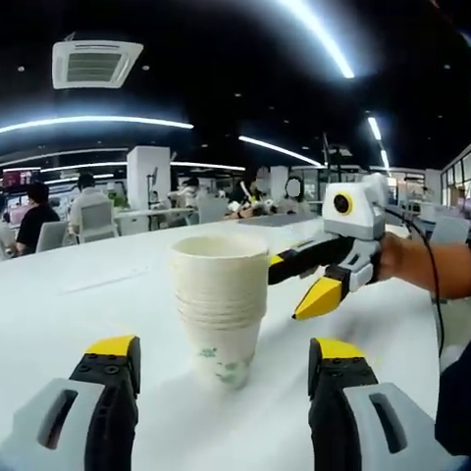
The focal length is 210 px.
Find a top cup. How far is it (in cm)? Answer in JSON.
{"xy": [219, 270], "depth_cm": 11.3}
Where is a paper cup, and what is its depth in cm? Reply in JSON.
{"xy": [224, 352], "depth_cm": 14.0}
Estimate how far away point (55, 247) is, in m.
1.318
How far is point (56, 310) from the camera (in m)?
0.267
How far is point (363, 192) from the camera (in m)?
0.190
